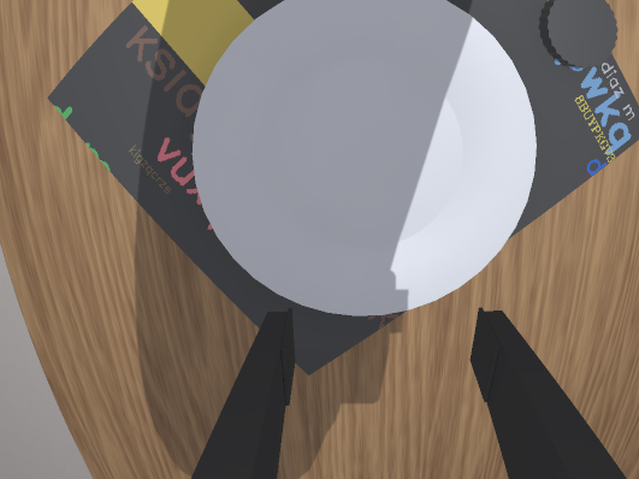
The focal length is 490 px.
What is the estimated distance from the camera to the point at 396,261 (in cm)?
33.6

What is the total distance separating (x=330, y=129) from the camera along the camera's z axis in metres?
0.308

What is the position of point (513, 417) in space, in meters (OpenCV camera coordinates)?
(0.037, 0.034, 0.084)

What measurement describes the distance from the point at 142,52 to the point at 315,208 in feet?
0.522

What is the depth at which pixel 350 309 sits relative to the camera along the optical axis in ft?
1.127

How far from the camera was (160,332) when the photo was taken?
37.7 centimetres

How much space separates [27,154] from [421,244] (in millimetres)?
302

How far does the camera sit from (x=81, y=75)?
30.1cm

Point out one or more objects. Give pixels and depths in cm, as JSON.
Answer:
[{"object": "plate", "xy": [364, 148], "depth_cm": 31.2}, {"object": "cap", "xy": [578, 28], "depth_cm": 26.4}]

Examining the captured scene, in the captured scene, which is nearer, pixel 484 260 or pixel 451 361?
pixel 484 260

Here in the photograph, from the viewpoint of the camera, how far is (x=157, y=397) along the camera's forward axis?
1.326 ft

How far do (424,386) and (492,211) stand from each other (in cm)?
16.3

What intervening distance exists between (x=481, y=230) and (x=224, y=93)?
19.2cm

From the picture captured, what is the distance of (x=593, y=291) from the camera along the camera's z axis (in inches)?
13.82

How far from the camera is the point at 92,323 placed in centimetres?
37.7

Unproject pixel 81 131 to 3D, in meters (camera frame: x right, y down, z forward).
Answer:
(-0.171, -0.077, 0.316)

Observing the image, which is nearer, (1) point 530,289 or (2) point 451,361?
(1) point 530,289
